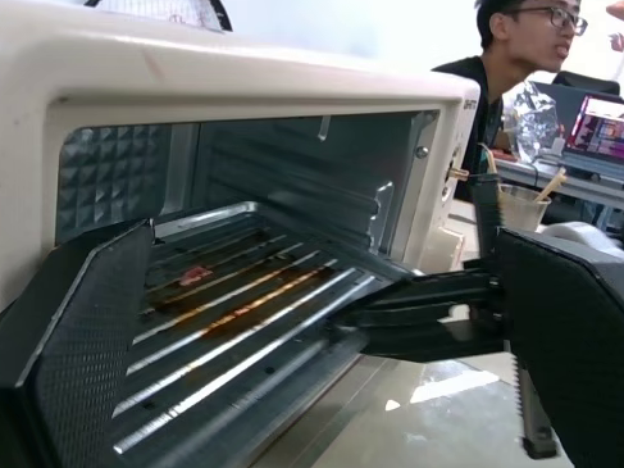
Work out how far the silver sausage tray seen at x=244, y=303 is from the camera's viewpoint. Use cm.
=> Roughly 27.7 centimeters from the viewpoint.
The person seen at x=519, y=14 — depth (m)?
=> It's 0.956 meters away.
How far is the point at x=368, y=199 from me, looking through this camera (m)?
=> Approximately 0.358 meters.
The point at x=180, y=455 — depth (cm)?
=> Looks like 17.0 centimeters.
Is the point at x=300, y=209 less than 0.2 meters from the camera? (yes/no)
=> No.
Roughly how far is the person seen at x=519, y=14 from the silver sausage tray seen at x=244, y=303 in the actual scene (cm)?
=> It comes to 92.6 centimeters.
